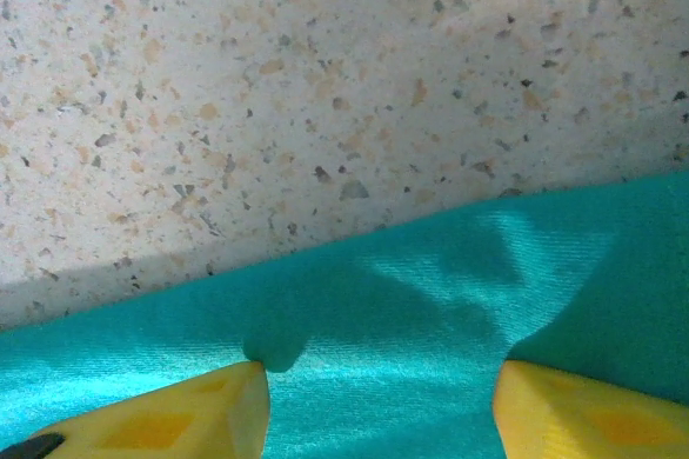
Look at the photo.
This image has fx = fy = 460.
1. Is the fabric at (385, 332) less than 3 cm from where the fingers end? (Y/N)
Y
